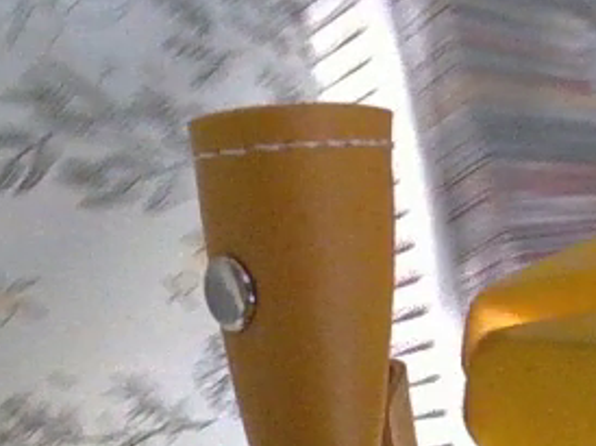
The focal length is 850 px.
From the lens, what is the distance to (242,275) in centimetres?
7.3

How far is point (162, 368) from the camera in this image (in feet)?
0.67

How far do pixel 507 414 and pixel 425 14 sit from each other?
15.9cm

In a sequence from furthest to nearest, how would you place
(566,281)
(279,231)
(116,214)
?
(116,214)
(566,281)
(279,231)

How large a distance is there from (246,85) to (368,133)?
0.604ft

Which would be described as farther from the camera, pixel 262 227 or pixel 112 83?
pixel 112 83

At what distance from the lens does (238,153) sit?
0.07 metres

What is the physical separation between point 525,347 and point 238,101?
16.2 centimetres

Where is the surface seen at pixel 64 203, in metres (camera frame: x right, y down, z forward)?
(-0.055, -0.004, 0.200)

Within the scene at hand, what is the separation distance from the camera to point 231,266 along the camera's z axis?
2.88 inches

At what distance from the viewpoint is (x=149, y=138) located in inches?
8.81

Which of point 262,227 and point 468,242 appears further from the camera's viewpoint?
point 468,242

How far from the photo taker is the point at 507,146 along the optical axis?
0.24 metres

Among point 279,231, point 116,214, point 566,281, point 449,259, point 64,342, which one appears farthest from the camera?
point 449,259

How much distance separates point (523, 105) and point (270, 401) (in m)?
0.20

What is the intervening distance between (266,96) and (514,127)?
7.4cm

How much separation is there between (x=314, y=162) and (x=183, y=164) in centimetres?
16.1

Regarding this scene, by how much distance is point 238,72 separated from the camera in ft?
0.83

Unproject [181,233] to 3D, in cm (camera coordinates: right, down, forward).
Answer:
(-3.0, 0.3, 22.2)

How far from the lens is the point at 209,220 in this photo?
0.247ft

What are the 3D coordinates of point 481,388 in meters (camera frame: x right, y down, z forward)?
(0.024, 0.022, 0.110)

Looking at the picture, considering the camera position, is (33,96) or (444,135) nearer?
(33,96)

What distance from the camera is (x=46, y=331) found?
18.7 centimetres
